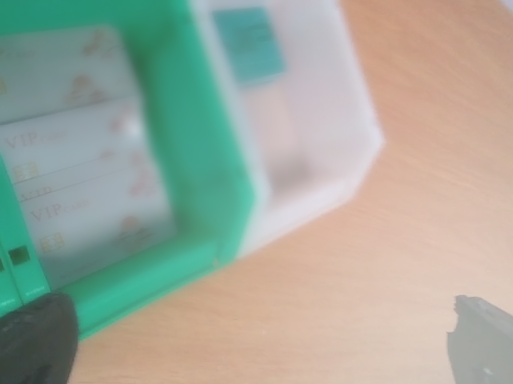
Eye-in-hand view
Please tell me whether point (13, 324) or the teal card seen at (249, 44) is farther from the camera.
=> teal card seen at (249, 44)
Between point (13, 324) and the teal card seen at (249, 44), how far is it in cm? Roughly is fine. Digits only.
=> 27
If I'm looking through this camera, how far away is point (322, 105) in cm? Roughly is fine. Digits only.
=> 32
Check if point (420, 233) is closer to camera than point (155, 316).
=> no
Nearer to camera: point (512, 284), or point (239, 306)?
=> point (239, 306)
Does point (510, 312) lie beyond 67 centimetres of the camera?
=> no
